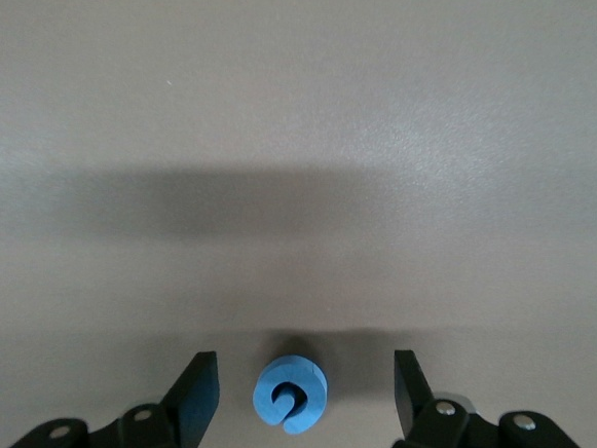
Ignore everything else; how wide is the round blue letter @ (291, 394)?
3.2 cm

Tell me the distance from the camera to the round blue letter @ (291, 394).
17.3 cm

